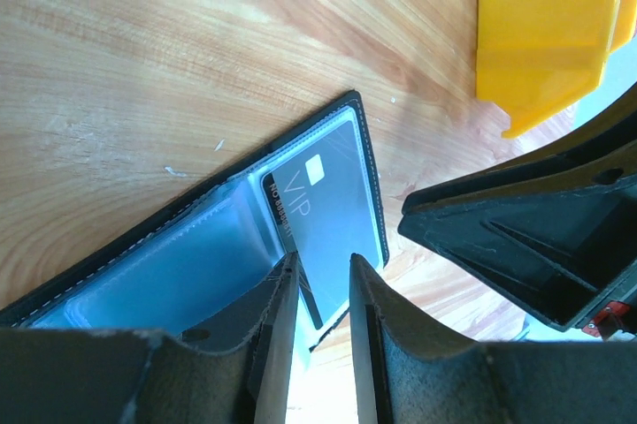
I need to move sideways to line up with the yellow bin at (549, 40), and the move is 136 mm to the right.
